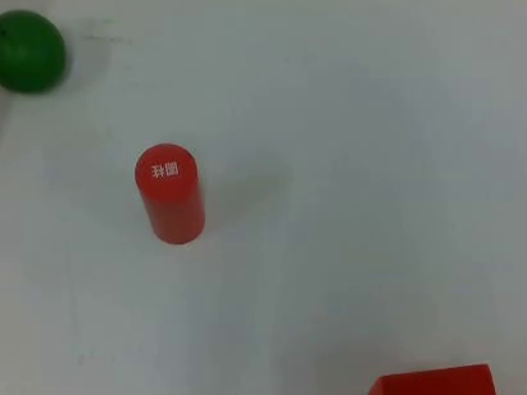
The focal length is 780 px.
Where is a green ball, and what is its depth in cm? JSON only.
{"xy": [23, 50], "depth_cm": 41.8}
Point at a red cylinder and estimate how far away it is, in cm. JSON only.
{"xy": [169, 194], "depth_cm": 35.7}
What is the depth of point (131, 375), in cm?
38.8
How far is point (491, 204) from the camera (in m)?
0.419
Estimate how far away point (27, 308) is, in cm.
40.2
